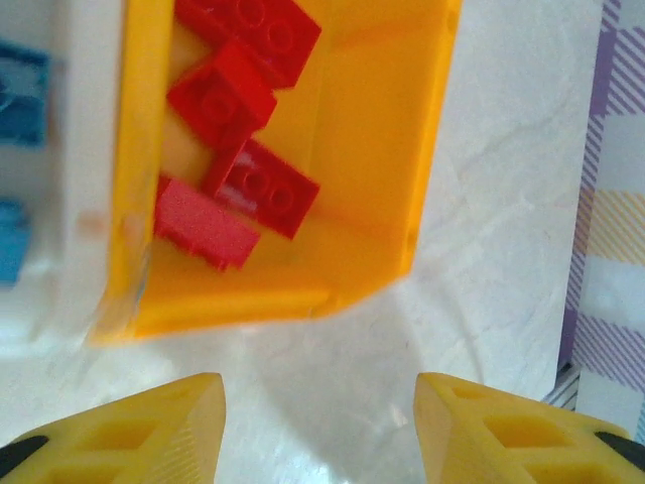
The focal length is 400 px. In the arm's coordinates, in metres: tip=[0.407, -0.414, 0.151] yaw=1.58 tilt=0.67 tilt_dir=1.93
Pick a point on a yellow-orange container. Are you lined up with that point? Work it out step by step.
Yellow-orange container: at (373, 151)
Spot straight below the gripper: (191, 290)
Error right in the picture ≈ 0.084 m
Error up in the picture ≈ 0.053 m
Picture right, in the arm's axes = (cos(yaw), sin(yaw)) = (cos(1.58), sin(1.58)) = (-0.009, 1.000)
Picture up, in the arm's axes = (-sin(yaw), cos(yaw)) = (-1.000, -0.009)
Move = error right × picture right + error up × picture up = 0.084 × (-0.009, 1.000) + 0.053 × (-1.000, -0.009) = (-0.054, 0.084) m
Goal = tip + move = (0.407, -0.414) + (-0.054, 0.084) = (0.353, -0.330) m
Distance to move = √((-0.054)² + 0.084²) = 0.100 m
Lined up (within 0.02 m)? 0.100 ≥ 0.02, so no
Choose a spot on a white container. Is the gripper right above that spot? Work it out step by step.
White container: at (86, 151)
Spot straight below the gripper: (191, 290)
Error right in the picture ≈ -0.035 m
Error up in the picture ≈ 0.055 m
Picture right, in the arm's axes = (cos(yaw), sin(yaw)) = (cos(1.58), sin(1.58)) = (-0.009, 1.000)
Picture up, in the arm's axes = (-sin(yaw), cos(yaw)) = (-1.000, -0.009)
Move = error right × picture right + error up × picture up = -0.035 × (-0.009, 1.000) + 0.055 × (-1.000, -0.009) = (-0.055, -0.035) m
Goal = tip + move = (0.407, -0.414) + (-0.055, -0.035) = (0.352, -0.449) m
Distance to move = √((-0.055)² + (-0.035)²) = 0.065 m
Lined up (within 0.02 m)? 0.065 ≥ 0.02, so no
